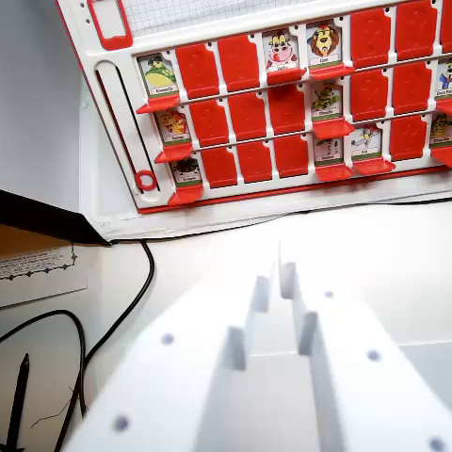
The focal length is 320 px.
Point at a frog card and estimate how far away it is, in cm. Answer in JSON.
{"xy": [157, 70], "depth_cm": 25.4}
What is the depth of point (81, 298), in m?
0.317
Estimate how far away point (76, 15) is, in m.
0.231
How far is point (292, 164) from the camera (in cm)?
28.5
